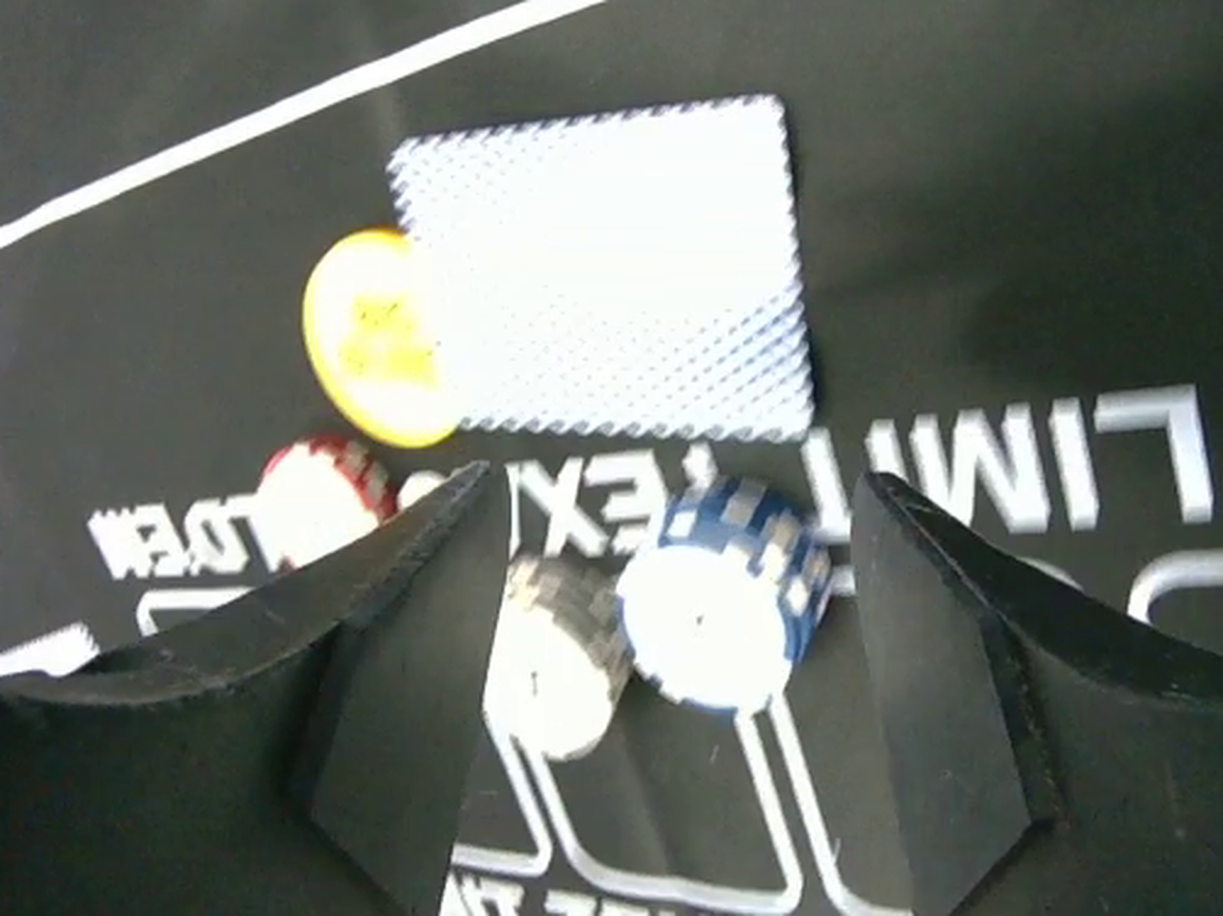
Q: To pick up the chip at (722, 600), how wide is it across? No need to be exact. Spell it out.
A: four centimetres
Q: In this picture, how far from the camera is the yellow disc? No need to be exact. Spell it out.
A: twenty-three centimetres
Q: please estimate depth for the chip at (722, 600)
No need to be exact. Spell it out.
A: nineteen centimetres
